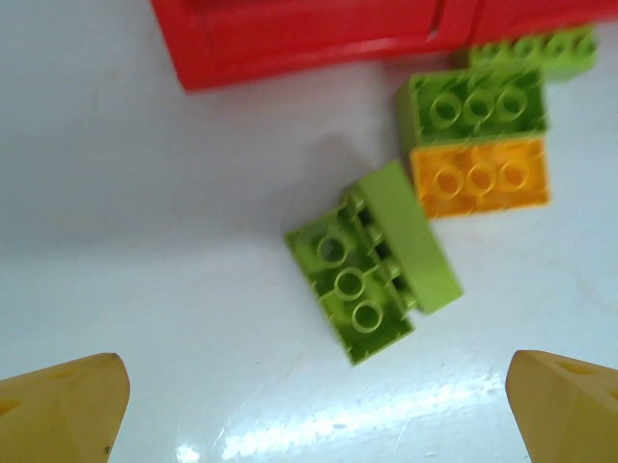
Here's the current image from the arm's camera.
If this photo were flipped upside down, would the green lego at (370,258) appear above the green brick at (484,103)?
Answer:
Yes
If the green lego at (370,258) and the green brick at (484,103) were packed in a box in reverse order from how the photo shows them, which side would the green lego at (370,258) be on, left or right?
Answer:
Right
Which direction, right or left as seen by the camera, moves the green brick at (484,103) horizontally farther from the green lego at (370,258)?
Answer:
Right
